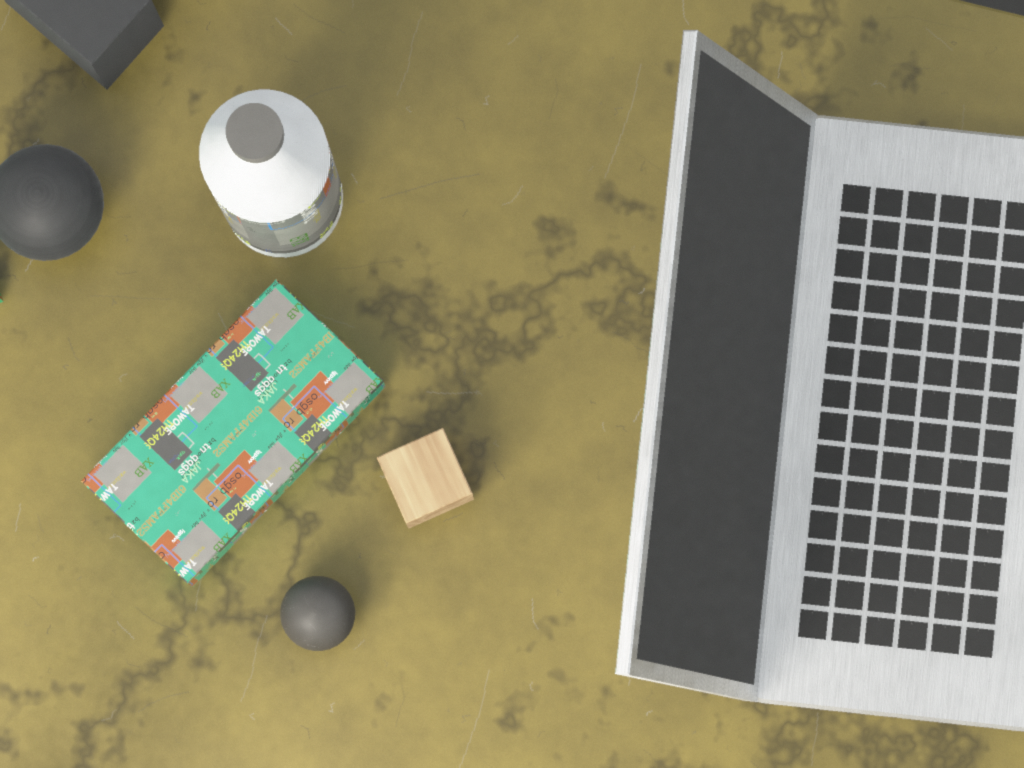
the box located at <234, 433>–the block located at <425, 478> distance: 0.11 m.
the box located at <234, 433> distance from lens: 2.08 m.
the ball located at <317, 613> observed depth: 2.06 m.
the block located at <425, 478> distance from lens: 2.07 m.
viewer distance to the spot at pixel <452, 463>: 2.07 m.
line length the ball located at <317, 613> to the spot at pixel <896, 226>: 0.40 m.
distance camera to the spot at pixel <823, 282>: 2.11 m.
